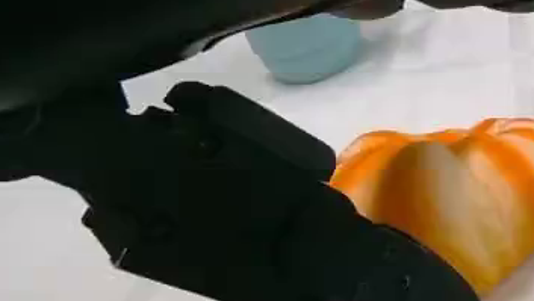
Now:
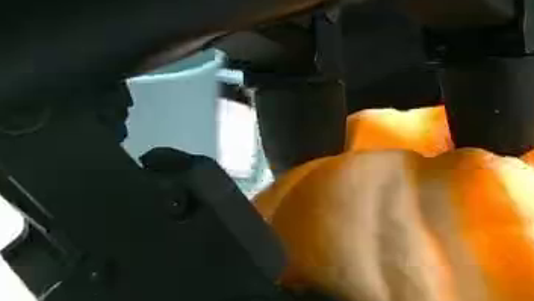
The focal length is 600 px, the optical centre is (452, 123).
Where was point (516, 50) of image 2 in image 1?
moved
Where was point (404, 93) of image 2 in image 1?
out of view
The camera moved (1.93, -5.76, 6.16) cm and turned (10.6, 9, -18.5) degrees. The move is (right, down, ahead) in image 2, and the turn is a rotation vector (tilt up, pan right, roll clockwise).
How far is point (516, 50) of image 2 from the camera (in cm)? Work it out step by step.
Same point in image 1: it moved, so can't triangulate
Depth ≈ 13.2 cm
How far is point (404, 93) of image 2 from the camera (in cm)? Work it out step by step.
Same point in image 1: out of view, so can't triangulate
Depth ≈ 66.0 cm
